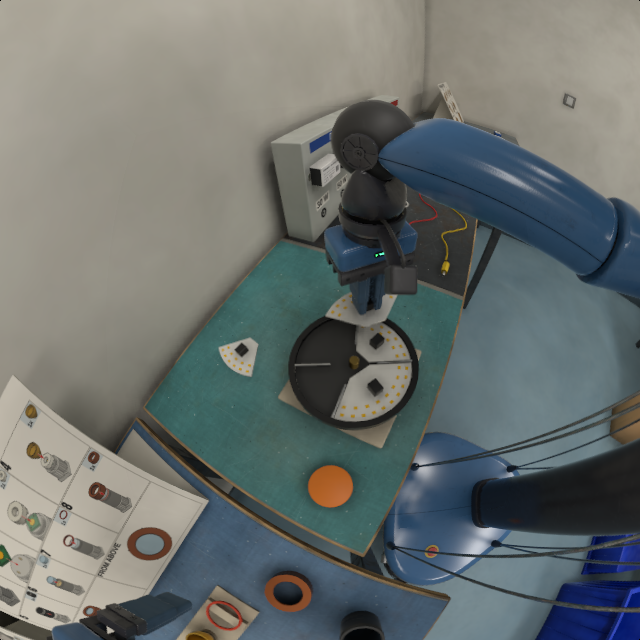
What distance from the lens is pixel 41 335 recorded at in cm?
21.4

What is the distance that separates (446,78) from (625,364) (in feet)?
7.718

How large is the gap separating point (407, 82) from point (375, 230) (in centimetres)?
146.7

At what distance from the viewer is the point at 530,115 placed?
1027 millimetres

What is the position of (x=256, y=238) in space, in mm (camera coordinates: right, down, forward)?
(-138, -178, 565)

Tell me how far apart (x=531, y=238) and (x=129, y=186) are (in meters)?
0.444

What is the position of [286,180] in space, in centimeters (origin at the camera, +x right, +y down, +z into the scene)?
(-6.6, -27.6, 48.9)

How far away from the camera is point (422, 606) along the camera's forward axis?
0.197m

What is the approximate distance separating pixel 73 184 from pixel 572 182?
18.95 inches

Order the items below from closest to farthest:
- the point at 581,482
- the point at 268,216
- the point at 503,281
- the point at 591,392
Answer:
the point at 581,482 < the point at 268,216 < the point at 591,392 < the point at 503,281

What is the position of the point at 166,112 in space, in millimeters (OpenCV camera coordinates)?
(-212, -287, 256)

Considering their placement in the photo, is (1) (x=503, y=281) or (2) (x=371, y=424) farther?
(1) (x=503, y=281)

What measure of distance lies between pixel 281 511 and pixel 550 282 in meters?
2.207

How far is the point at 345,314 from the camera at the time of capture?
15.23 inches

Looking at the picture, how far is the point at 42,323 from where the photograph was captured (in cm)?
21.3

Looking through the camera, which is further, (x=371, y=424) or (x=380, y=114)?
(x=371, y=424)

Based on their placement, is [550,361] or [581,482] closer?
[581,482]

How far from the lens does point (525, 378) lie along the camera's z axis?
45.36 inches

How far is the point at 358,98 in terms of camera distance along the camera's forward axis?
0.681 m

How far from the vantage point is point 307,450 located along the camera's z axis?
1.148 feet

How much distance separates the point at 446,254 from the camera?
1.763 ft

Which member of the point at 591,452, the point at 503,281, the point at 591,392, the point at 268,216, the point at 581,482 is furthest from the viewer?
the point at 503,281

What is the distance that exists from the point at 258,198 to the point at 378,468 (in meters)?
0.533
